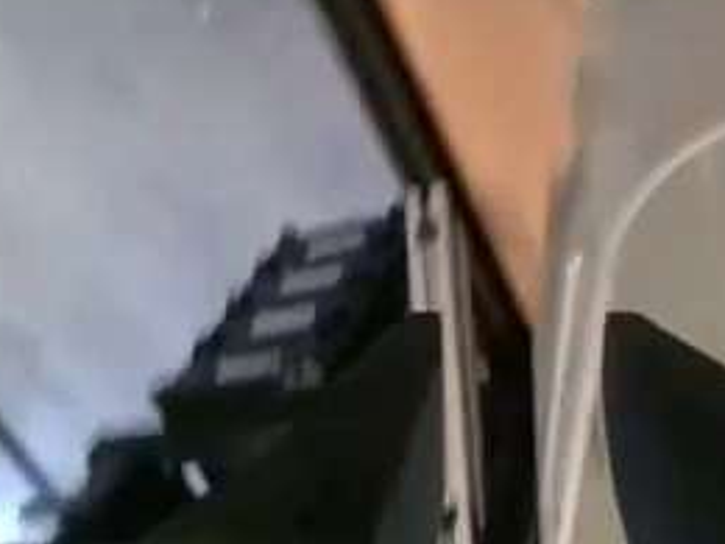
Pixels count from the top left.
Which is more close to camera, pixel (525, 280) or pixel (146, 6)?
pixel (525, 280)
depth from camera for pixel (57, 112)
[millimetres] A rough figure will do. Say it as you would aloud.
one thousand five hundred ninety-six millimetres
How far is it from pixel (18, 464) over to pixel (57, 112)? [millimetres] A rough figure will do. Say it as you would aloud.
one thousand sixty-seven millimetres
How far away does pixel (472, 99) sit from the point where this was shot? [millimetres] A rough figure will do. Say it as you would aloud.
three hundred forty-nine millimetres
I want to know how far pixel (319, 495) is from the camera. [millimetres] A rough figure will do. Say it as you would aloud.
sixty-five millimetres
